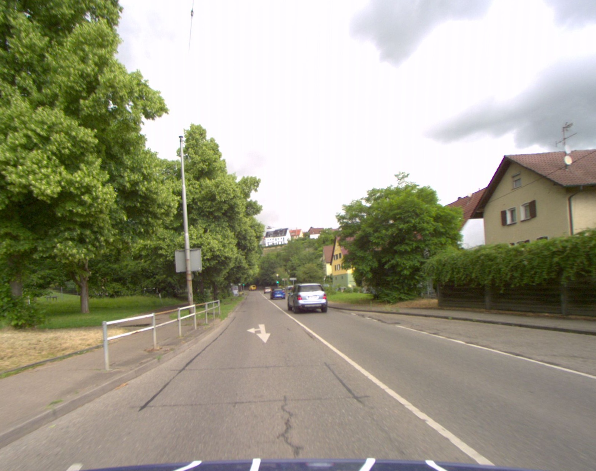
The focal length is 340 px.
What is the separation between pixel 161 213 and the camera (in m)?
10.8

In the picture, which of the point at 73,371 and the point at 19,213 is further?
the point at 19,213

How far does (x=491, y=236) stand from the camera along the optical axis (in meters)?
29.7

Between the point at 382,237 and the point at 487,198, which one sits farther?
the point at 487,198

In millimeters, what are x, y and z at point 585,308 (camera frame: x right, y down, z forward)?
(8312, 2241, 10789)

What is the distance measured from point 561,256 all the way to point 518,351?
4.77 metres

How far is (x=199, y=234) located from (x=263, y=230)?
14.4 metres

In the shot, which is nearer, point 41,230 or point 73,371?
point 73,371

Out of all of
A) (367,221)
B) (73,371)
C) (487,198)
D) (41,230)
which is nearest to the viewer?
(73,371)

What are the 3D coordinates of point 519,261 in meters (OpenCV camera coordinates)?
(7.50, 1.01, 12.67)

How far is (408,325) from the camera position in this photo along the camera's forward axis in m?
13.2

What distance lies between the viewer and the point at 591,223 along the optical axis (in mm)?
23234

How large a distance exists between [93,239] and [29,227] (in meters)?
4.02

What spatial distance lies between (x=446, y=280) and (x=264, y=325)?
335 inches

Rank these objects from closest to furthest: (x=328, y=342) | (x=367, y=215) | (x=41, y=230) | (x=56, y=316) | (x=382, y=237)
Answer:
(x=328, y=342)
(x=41, y=230)
(x=382, y=237)
(x=367, y=215)
(x=56, y=316)

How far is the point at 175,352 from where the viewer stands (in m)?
7.83

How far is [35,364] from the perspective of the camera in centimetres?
633

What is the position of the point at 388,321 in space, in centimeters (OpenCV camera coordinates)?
(376, 372, 1459)

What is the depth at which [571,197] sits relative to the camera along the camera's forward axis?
23352 millimetres

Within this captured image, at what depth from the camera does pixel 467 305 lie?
1540cm

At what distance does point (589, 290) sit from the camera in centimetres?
1078

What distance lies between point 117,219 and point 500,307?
14.0 meters

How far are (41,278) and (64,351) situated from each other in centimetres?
1892
